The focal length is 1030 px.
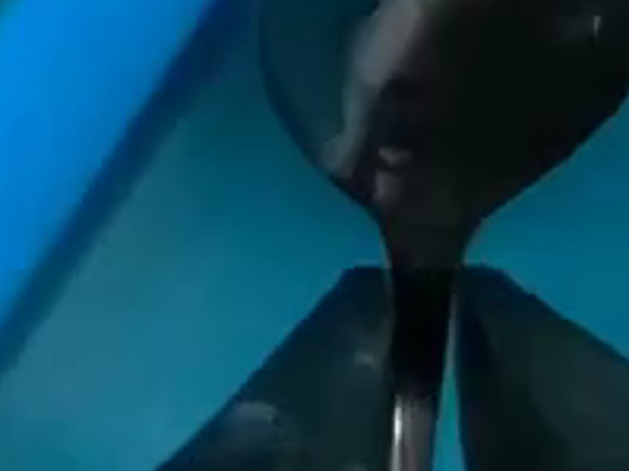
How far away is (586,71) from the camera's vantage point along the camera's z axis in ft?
0.30

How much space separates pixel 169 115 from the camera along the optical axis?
0.12 m

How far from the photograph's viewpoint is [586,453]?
0.222 ft

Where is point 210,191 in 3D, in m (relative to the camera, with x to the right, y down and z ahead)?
(-0.012, -0.006, 0.123)

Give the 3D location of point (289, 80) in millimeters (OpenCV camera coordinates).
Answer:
(-2, -15, 96)

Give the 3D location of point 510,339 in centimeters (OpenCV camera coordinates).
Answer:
(1.6, 0.9, 8.6)

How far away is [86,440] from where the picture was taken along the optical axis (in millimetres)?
138

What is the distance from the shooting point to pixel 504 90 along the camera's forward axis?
90 millimetres

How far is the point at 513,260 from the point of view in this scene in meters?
0.12

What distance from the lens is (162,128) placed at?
0.12 metres

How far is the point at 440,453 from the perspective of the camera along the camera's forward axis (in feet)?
0.44

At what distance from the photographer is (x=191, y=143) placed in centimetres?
12.2
